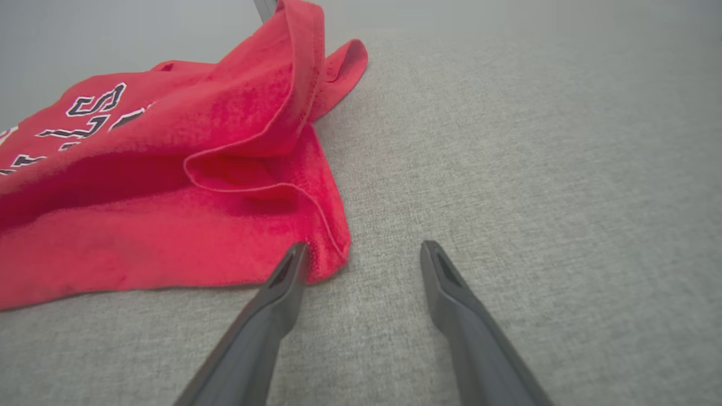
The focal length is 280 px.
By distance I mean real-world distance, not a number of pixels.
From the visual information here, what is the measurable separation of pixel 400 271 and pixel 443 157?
0.060m

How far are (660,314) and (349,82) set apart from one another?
0.603 feet

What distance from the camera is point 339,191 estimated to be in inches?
4.87

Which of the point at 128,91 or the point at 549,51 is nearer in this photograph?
the point at 549,51

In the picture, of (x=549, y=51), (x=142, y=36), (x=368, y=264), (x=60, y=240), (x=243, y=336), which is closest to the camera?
(x=243, y=336)

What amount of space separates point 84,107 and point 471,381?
33.1cm

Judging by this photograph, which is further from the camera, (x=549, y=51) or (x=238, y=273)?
(x=549, y=51)

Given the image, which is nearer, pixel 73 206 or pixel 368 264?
pixel 368 264

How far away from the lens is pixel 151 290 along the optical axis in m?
0.111

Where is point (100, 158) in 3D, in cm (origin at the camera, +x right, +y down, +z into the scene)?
(-11.0, -2.8, 11.4)

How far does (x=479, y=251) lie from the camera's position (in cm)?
9.7

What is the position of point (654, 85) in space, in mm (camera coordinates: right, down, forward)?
(152, -72, 137)

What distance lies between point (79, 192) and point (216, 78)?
0.274 feet

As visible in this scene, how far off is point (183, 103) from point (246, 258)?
0.235 ft

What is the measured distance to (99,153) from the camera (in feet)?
0.370

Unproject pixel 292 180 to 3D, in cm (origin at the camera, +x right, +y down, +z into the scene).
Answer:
(-3.1, -2.0, 12.7)

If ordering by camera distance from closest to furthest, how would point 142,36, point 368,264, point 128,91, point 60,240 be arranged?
point 368,264 → point 60,240 → point 128,91 → point 142,36

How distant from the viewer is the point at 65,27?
435 millimetres

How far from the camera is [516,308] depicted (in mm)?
85

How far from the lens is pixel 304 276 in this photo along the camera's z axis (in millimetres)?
93

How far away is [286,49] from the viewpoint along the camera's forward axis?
125 millimetres

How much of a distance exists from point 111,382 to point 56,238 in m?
0.079

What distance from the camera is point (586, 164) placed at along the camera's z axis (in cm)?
11.2
